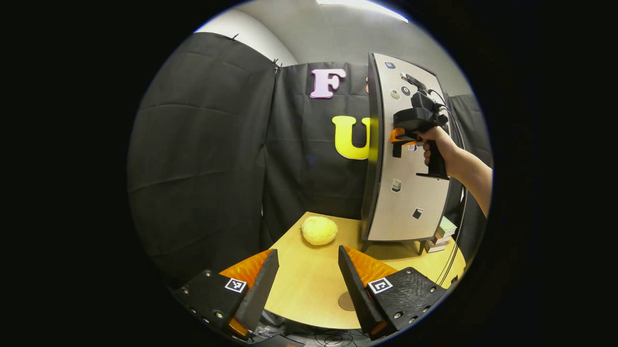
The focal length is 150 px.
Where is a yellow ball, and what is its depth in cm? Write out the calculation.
Position in the image: (318, 228)
Opposite edges: (301, 231), (337, 231)
Apparent span = 337 - 301 = 36 px
Physical span ~ 16.4 cm
Distance from the camera = focal length * physical span / apparent span = 150 * 16.4 / 36 = 68.3 cm
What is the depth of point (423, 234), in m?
0.454
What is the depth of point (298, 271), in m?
0.463
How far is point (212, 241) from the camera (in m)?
0.852
